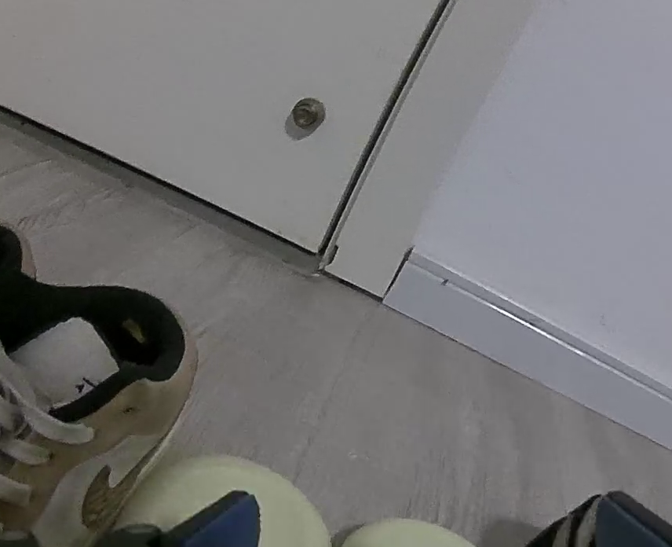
Query: How much more remote from the camera is point (x=608, y=334) than point (x=181, y=347)?
Result: around 283 mm
Query: Could you work out the distance between point (x=181, y=347) and point (x=162, y=34)?
Result: around 425 mm
Query: what is distance of point (x=216, y=26) to the camera
Result: around 547 mm
Query: depth of point (x=19, y=354)
Result: around 225 mm
Query: Camera-to-point (x=430, y=257) range?
Result: around 569 mm
Query: how far apart point (x=393, y=104) and point (x=216, y=26)
Result: around 196 mm
Query: What depth would a depth sensor at the camera report for point (x=162, y=34)?
Result: around 563 mm
